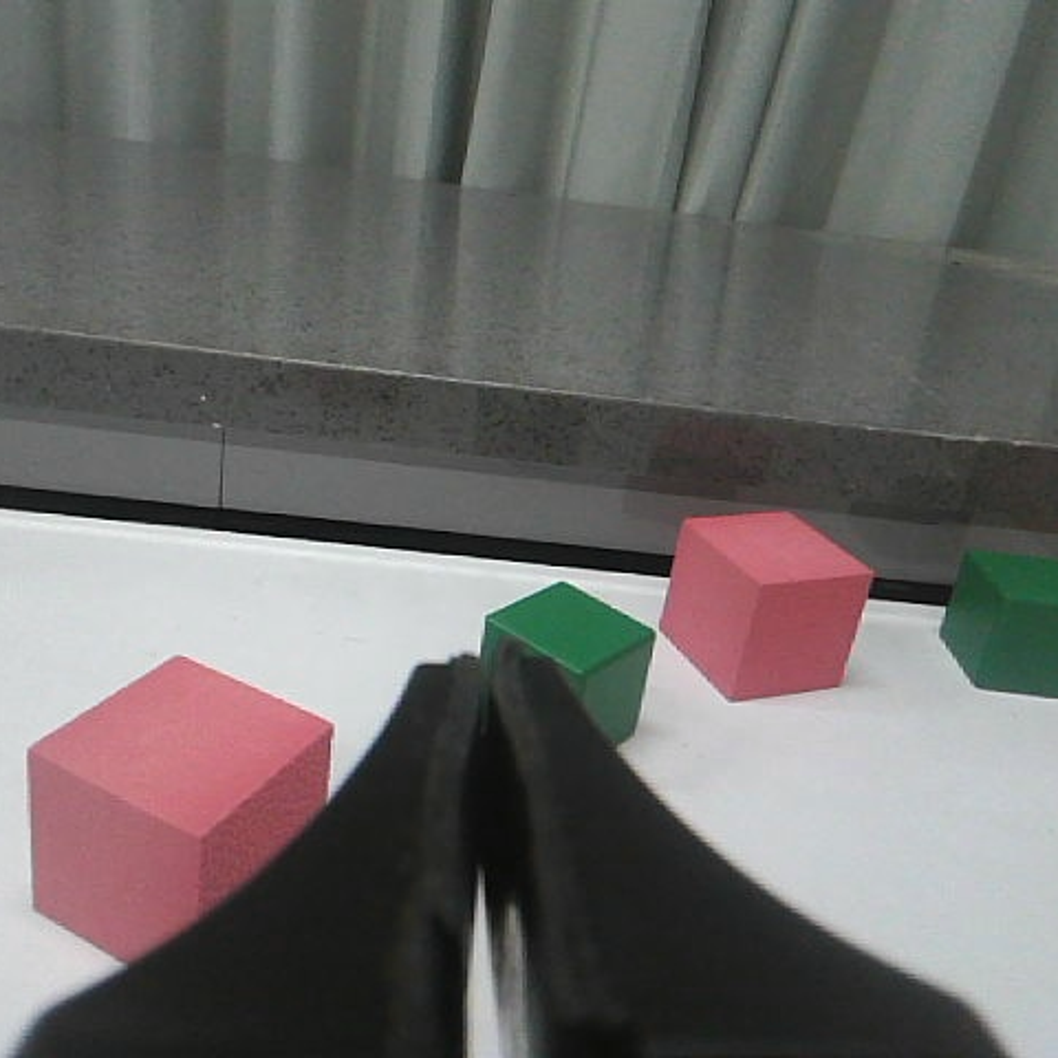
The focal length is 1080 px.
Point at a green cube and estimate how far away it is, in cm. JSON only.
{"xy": [600, 649], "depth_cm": 40.4}
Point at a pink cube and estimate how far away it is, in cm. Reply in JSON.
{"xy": [168, 792], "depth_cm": 29.2}
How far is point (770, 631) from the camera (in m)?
0.458
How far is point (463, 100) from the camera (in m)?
1.090
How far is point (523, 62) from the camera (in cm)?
106.6
